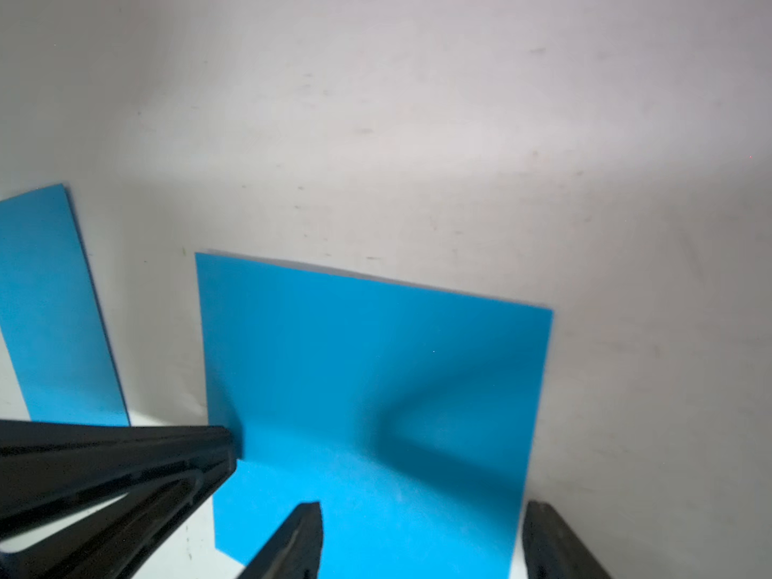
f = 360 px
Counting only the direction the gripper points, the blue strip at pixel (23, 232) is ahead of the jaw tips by 4in.
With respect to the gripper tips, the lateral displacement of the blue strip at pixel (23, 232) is 7in to the left.
